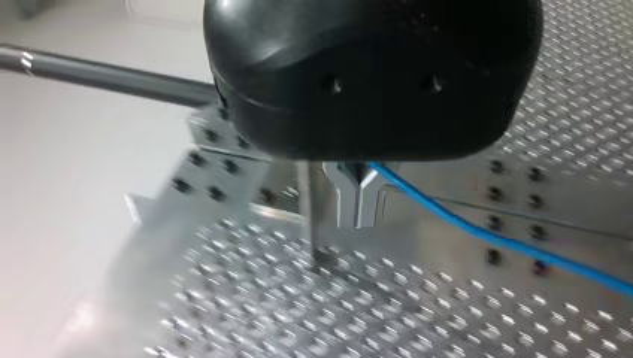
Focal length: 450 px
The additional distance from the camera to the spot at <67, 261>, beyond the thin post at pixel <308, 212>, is 85.3 cm.
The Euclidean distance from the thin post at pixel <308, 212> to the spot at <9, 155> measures 143.1 cm.
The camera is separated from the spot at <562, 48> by 49.1 cm.
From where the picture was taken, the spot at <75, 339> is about 28.7 cm away.
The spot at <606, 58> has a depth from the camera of 47.8 cm.
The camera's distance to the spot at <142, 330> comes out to 29.0 cm.
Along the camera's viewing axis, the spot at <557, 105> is 43.1 cm out.
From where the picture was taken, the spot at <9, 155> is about 138.1 cm away.
